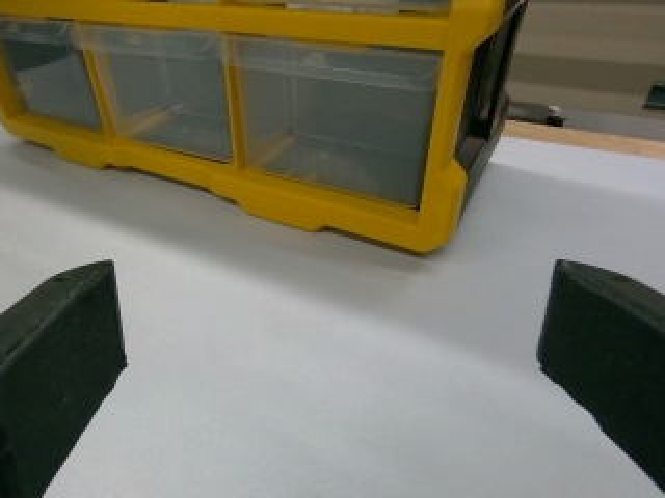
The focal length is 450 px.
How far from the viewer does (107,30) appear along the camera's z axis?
0.265 m

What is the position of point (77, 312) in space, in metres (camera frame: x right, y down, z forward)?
(-0.043, 0.011, 0.072)

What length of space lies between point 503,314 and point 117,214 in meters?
0.238

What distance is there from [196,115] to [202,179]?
4.2cm

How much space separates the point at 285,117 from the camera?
0.253 m

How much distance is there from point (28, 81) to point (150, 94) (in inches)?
5.53

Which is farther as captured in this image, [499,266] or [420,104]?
[499,266]

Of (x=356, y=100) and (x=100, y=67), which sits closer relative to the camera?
(x=356, y=100)

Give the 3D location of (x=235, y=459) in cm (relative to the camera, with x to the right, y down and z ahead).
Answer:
(-3.4, 7.4, 15.6)

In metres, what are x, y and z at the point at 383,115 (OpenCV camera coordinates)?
(0.025, -0.067, 0.227)

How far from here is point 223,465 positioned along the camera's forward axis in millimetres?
154

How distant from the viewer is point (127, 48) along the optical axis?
262mm

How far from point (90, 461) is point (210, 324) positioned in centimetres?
7.5

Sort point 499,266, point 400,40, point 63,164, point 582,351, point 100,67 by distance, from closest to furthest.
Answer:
1. point 582,351
2. point 400,40
3. point 499,266
4. point 100,67
5. point 63,164

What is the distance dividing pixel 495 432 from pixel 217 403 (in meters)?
0.105

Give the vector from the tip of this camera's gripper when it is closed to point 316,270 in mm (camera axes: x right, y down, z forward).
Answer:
(-7, 5, 130)

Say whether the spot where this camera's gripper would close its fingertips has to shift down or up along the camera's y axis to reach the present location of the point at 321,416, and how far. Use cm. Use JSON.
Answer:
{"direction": "down", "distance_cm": 5.7}

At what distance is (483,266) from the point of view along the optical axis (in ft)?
0.815

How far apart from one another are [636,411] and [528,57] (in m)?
1.347

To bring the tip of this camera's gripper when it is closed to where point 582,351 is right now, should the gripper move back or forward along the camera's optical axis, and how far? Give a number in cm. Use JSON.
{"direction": "back", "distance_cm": 2.7}

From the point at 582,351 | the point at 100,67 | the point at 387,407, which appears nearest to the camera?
the point at 582,351

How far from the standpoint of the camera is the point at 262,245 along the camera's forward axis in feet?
0.854

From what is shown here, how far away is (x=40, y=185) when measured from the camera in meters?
0.318

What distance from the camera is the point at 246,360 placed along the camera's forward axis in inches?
7.59

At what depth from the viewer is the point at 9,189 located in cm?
31.2

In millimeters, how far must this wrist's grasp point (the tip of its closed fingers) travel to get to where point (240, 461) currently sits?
87
